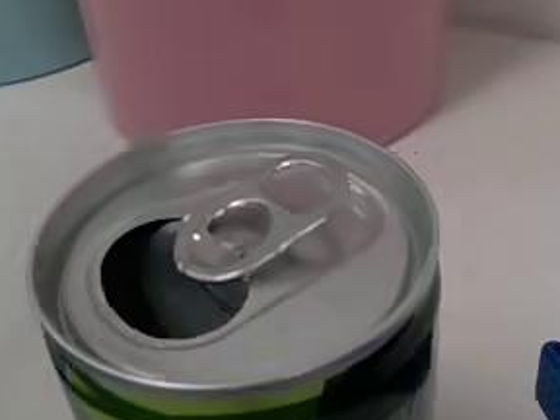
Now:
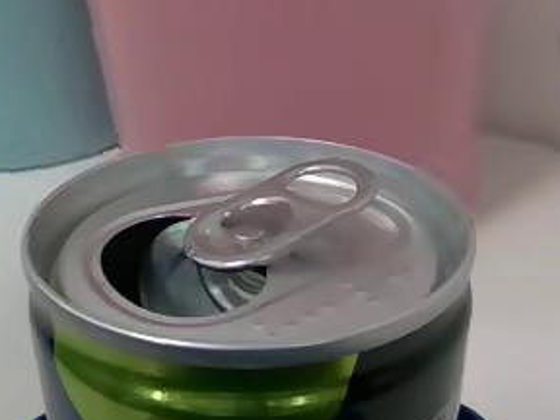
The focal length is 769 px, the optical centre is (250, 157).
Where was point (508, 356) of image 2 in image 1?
[480, 215]
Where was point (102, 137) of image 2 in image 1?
[78, 46]
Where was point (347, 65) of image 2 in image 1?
out of view
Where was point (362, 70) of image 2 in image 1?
out of view
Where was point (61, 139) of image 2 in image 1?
[37, 53]
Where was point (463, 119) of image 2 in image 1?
out of view
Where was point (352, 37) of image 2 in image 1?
out of view
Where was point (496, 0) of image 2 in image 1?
out of view
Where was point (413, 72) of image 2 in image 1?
out of view
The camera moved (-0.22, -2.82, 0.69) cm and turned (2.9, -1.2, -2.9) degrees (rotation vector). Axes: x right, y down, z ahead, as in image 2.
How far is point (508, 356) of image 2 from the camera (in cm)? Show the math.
Match in image 1: (480, 215)
Lens distortion: small
Without the rotation = (480, 215) rotated by (-2.9, 1.2, 2.9) degrees = (495, 267)
Disparity in y = 267 - 356 = -89 px
Pixels from centre = 267 - 157 = 110 px
Depth = (focal length * move down - pixels from centre * move ahead) / disparity = (769 * (-2.82) - 110 * 0.69) / (-89) = (-2168.58 - 75.9) / (-89) = -2244.48 / (-89) = 25.2 cm
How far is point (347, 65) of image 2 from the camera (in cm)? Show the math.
Match in image 1: out of view, so can't triangulate
Estimated depth ~ 23.8 cm
